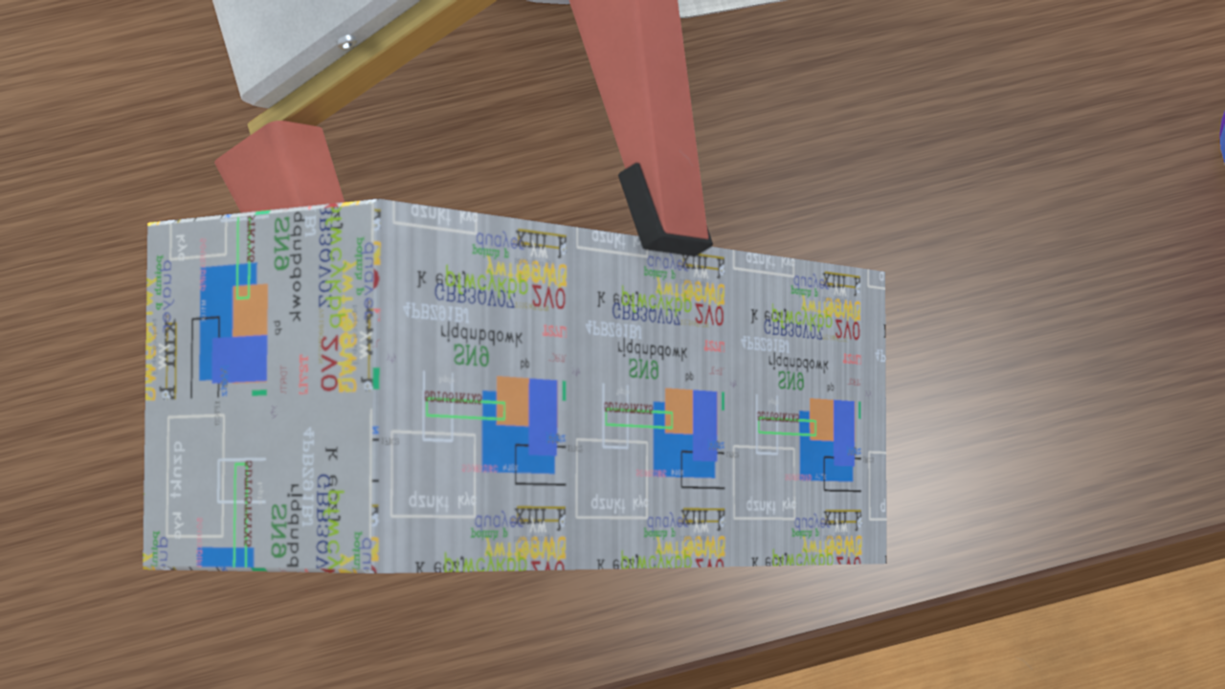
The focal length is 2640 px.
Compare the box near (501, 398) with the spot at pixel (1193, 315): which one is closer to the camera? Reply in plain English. The box near (501, 398) is the nearer one.
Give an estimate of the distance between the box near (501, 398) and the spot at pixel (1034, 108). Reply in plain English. Straight line: 47.0 cm.
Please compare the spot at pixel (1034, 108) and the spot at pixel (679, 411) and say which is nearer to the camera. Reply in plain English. The spot at pixel (679, 411) is closer.
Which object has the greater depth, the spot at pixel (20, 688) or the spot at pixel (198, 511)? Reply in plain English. Probably the spot at pixel (20, 688).
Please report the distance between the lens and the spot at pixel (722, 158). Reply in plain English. Maybe 97.4 cm.
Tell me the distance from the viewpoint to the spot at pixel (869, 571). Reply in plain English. Looks like 88.9 cm.
